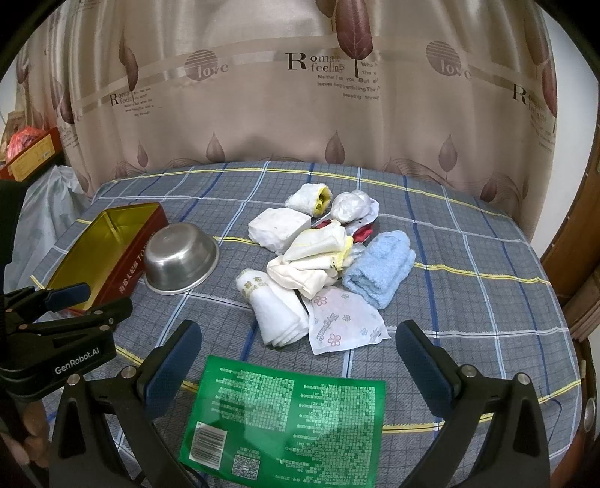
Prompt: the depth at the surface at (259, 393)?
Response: 5.3 in

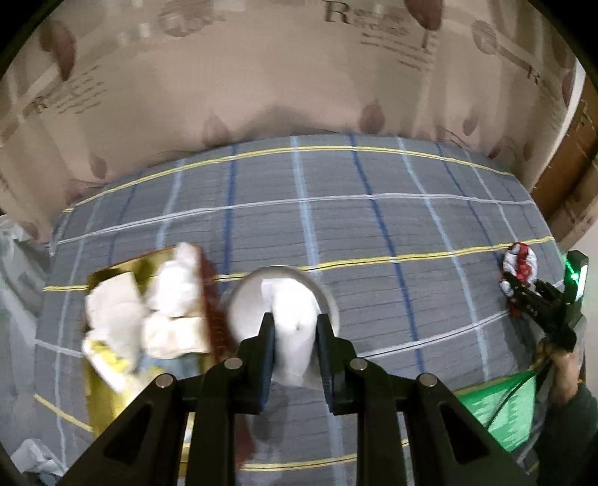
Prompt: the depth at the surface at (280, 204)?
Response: 12.4 in

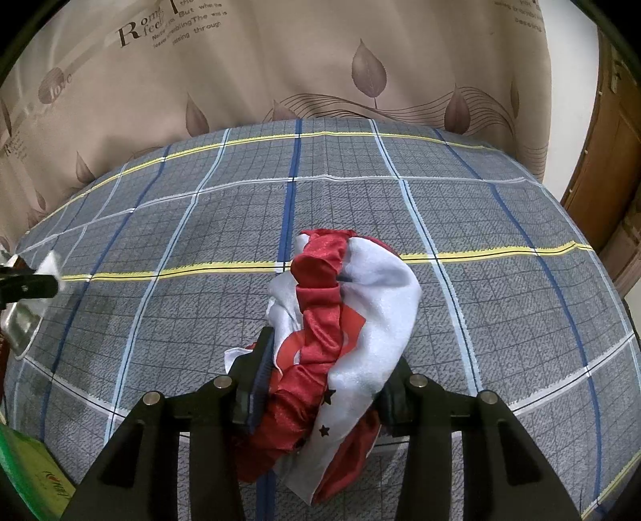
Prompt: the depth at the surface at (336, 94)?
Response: 11.4 in

